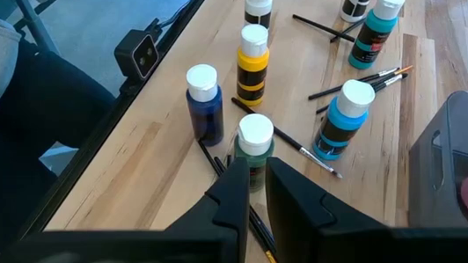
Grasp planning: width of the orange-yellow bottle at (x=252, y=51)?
0.031 m
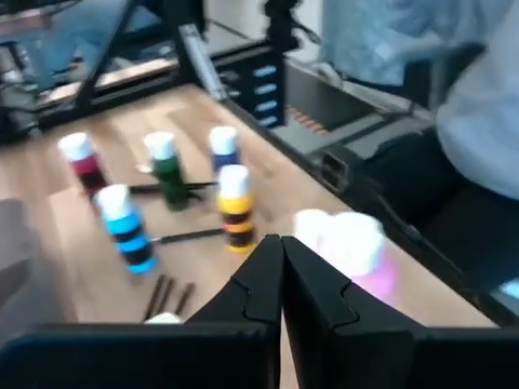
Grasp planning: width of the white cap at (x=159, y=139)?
0.031 m
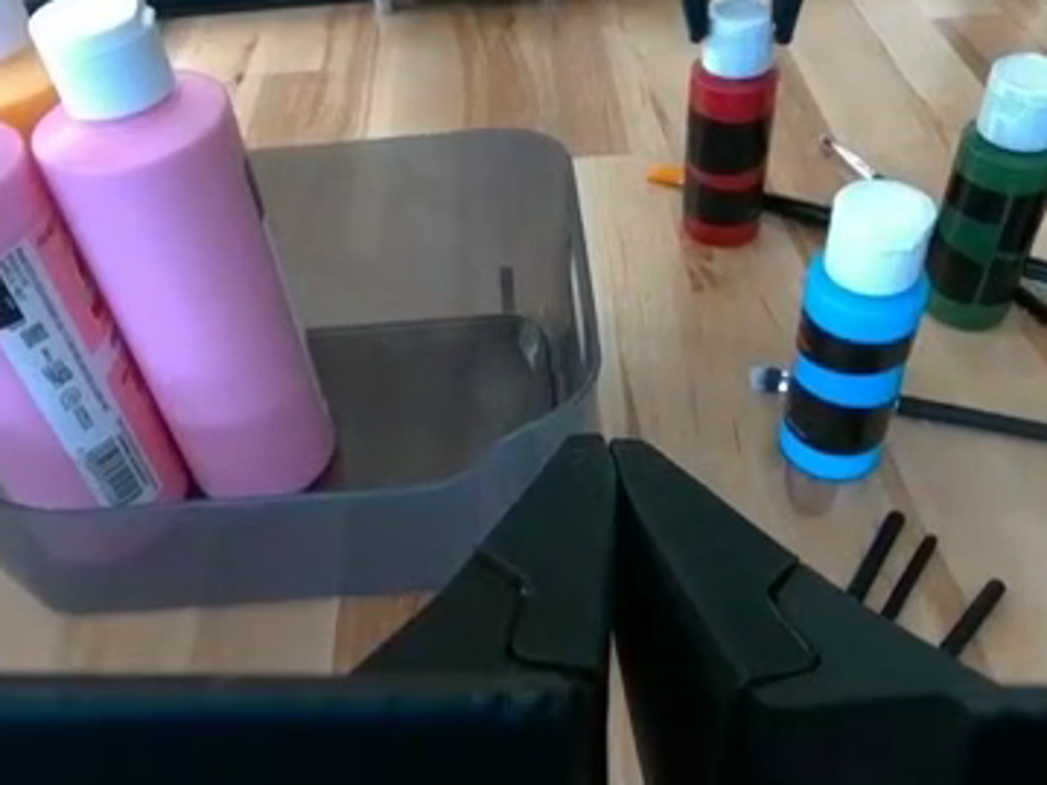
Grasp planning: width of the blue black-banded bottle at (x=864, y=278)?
0.031 m
